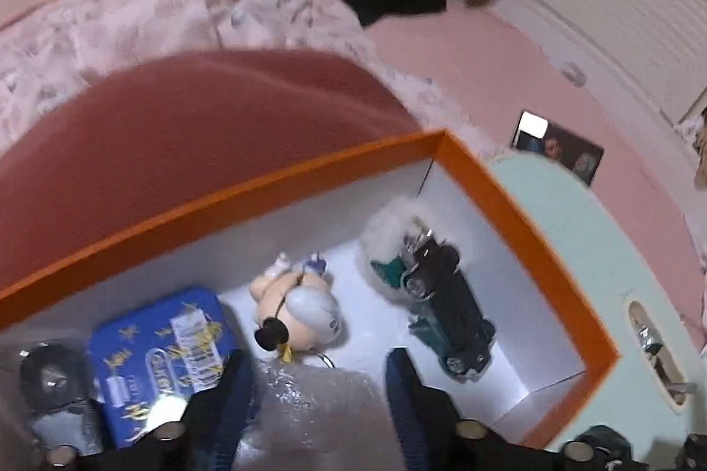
Q: Hooking the blue pack and towing it leftward across the picture would take it which way, away from the centre or toward the centre?
A: away from the centre
Q: Ignoring the half of the frame that the blue pack is missing from, which half remains to look at, left or right?
A: left
